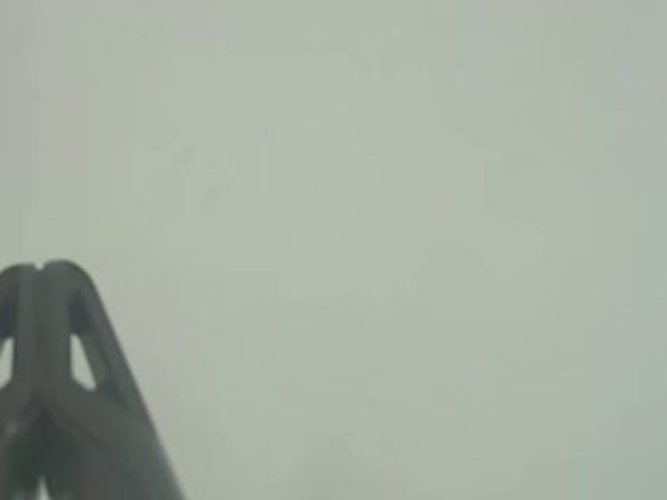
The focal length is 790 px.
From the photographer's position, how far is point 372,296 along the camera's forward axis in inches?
26.47

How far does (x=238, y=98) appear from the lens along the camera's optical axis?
55.2 cm

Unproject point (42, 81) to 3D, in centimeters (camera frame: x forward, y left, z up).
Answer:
(50.8, 19.4, 11.7)

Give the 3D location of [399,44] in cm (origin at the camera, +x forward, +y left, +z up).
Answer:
(56.6, -4.1, 13.9)

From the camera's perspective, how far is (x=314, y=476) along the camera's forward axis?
0.77 metres

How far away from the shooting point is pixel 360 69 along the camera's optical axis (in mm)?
566

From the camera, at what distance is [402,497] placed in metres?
0.81

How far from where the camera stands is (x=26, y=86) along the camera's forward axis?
506mm

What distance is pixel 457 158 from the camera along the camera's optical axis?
2.111 ft

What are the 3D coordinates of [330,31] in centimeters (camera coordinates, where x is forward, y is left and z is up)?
(54.6, 0.3, 14.6)

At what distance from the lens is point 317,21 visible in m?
0.54

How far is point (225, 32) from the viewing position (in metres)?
0.52
